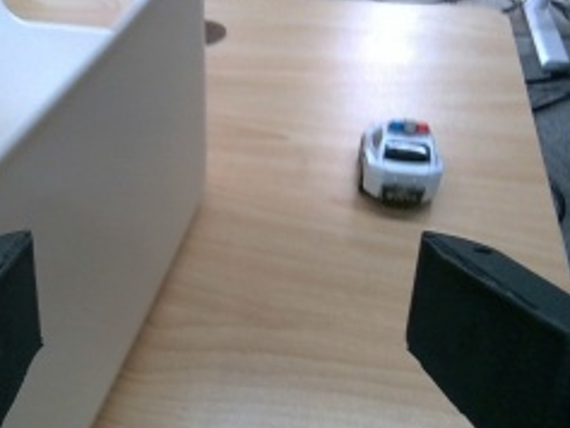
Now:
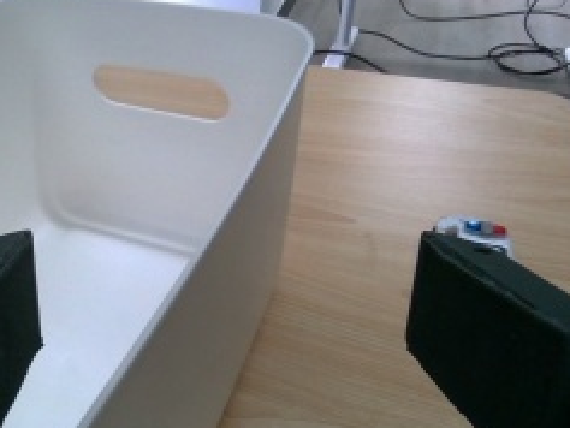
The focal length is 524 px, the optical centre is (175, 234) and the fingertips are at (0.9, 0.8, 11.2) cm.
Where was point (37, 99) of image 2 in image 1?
out of view
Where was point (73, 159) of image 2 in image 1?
out of view
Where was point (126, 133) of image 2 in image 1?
[41, 54]
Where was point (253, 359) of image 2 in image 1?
[177, 272]
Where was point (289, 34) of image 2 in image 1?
out of view
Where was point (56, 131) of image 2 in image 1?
out of view
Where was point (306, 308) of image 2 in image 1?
[234, 222]
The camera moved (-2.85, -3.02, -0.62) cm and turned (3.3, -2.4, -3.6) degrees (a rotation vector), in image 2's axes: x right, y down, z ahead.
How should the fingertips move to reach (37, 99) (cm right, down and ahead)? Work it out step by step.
Match in image 1: out of view, so can't triangulate
Depth ≈ 32.0 cm
Right of the camera = (x - centre x) × depth / focal length = (37 - 175) × 32.0 / 524 = -8.4 cm
Down from the camera = (y - centre y) × depth / focal length = (99 - 234) × 32.0 / 524 = -8.2 cm
From the fingertips = (right, down, depth) - fingertips = (-8.4, -8.2, 32.0) - (0.9, 0.8, 11.2) = (-9.3, -9.0, 20.8) cm
Would closing now pinch that exact spot? no
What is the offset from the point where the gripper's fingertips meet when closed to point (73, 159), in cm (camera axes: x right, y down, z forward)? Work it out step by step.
Match in image 1: out of view, so can't triangulate
Depth ≈ 33.8 cm
Right of the camera = (x - centre x) × depth / focal length = (73 - 175) × 33.8 / 524 = -6.6 cm
Down from the camera = (y - centre y) × depth / focal length = (159 - 234) × 33.8 / 524 = -4.8 cm
From the fingertips = (right, down, depth) - fingertips = (-6.6, -4.8, 33.8) - (0.9, 0.8, 11.2) = (-7.5, -5.6, 22.6) cm
Would closing now pinch that exact spot? no
